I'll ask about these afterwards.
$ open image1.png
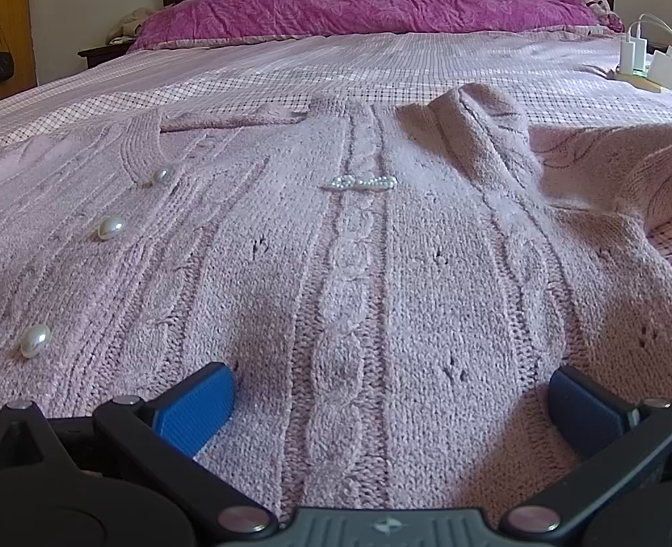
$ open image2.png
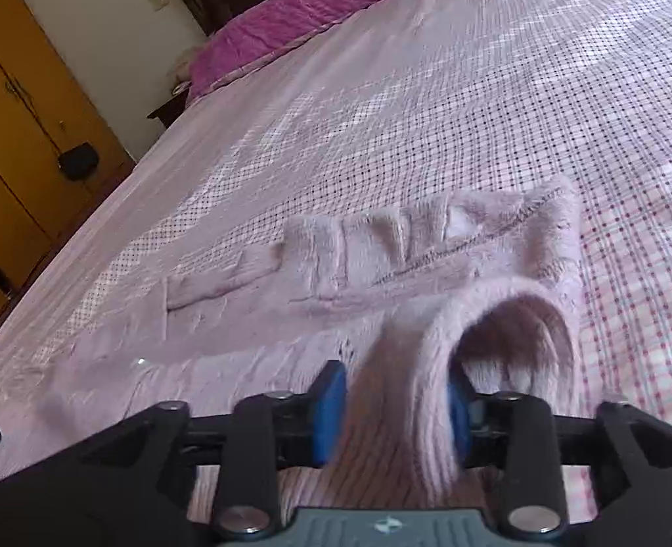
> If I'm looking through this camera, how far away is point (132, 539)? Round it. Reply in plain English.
I'd say 0.05 meters.
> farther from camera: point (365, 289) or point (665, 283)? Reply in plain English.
The farther one is point (365, 289).
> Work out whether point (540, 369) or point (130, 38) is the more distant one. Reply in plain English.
Point (130, 38).
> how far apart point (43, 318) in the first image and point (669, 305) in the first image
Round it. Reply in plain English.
I get 0.22 meters.
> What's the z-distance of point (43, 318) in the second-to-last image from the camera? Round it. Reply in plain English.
I'd estimate 0.16 meters.
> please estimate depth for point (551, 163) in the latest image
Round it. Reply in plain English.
About 0.26 meters from the camera.
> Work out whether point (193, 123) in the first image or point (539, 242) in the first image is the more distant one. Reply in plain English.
Point (193, 123) in the first image is the farther one.
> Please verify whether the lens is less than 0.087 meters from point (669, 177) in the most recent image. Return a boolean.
False
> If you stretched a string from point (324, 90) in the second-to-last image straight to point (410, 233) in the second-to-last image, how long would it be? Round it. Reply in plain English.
approx 0.33 meters
